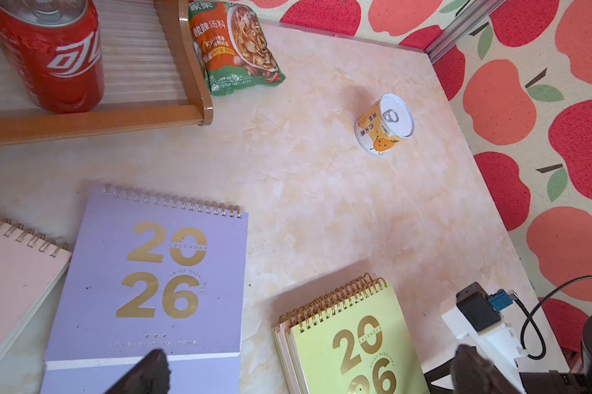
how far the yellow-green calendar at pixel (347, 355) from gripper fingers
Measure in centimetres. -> 23.3 centimetres.
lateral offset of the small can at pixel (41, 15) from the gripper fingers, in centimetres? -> Left by 17.5 centimetres.
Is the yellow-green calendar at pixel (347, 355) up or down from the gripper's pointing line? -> Down.
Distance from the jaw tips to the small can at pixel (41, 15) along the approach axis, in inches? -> 6.4 inches.
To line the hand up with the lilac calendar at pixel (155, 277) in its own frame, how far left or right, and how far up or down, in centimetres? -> Left by 13.9 centimetres / down by 9.8 centimetres.
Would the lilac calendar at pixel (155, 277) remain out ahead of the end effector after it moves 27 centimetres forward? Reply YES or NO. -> NO.
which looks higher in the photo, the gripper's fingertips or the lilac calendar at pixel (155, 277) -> The lilac calendar at pixel (155, 277).
